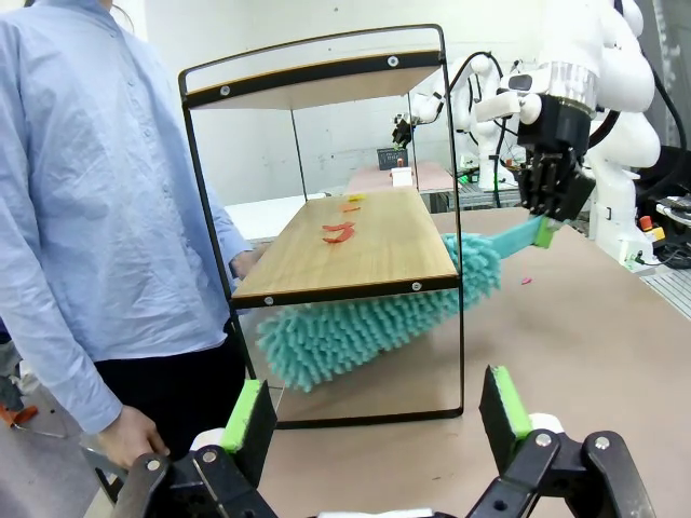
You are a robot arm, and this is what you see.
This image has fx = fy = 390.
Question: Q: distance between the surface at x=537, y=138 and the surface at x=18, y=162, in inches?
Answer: 23.4 inches

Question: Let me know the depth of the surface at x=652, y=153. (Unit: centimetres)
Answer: About 70.3 centimetres from the camera.

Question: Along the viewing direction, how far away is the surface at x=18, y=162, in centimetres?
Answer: Its depth is about 31.5 centimetres.

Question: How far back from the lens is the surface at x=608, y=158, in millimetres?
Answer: It's about 815 millimetres away.

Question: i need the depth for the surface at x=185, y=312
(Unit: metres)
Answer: Approximately 0.506 metres.

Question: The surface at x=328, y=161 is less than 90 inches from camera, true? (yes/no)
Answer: no

